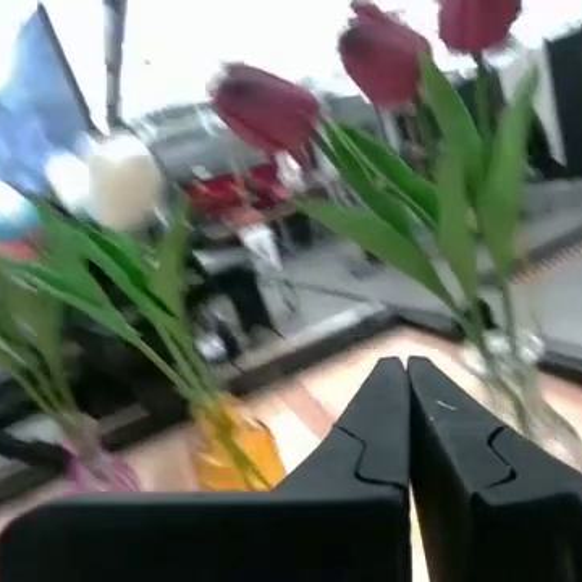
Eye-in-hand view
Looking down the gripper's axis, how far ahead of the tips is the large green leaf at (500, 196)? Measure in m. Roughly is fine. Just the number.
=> 0.14
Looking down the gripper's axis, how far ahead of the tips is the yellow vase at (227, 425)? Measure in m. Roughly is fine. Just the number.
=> 0.23
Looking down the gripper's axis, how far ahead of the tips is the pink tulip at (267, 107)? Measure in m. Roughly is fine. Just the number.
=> 0.13
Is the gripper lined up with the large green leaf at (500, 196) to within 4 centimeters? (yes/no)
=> No
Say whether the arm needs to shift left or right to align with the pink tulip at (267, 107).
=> left
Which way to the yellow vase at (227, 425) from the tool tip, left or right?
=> left
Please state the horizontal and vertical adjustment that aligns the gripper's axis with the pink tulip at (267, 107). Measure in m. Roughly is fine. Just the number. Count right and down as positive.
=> [-0.05, -0.05]
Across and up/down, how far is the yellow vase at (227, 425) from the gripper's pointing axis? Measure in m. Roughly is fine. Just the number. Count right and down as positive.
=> [-0.10, 0.17]
